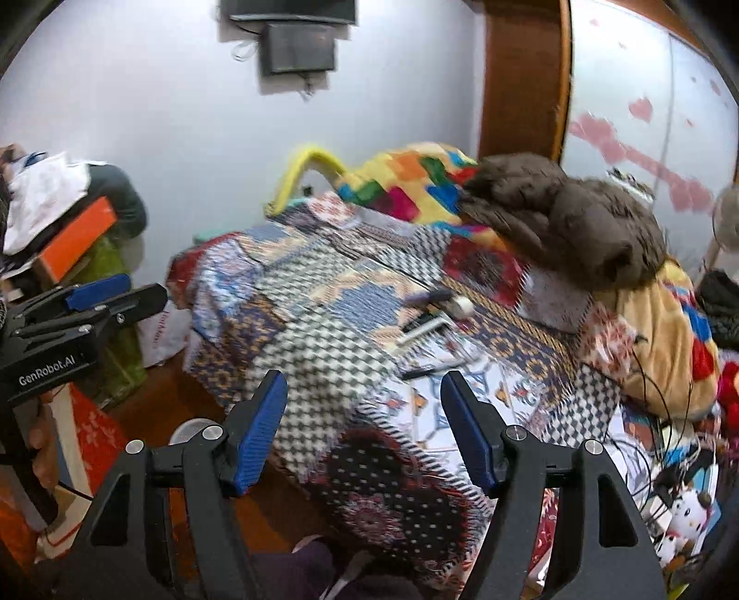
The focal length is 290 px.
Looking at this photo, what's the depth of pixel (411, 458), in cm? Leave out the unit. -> 31.0
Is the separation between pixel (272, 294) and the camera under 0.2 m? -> No.
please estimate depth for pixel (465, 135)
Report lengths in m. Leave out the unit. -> 2.344
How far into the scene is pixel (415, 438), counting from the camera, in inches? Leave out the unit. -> 12.8
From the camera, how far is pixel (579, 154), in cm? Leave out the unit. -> 133.4
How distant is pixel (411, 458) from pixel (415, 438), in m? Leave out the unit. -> 0.027
